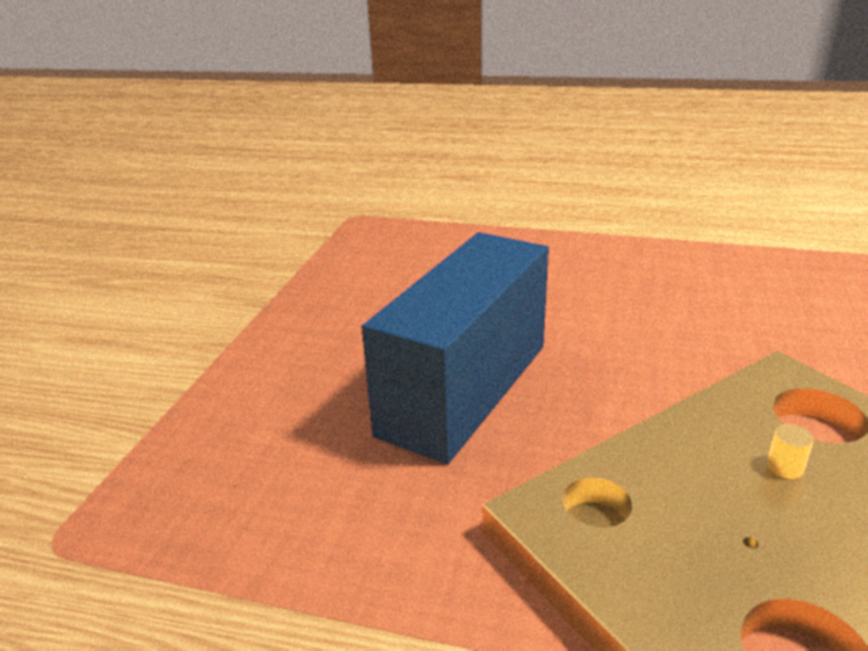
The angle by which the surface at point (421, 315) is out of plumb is 90°.
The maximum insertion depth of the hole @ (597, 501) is 0.5 inches.
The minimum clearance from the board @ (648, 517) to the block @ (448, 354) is 1.4 inches.
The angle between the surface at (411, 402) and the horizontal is 90°.
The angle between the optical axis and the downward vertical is 59°.
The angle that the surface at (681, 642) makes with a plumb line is 90°.
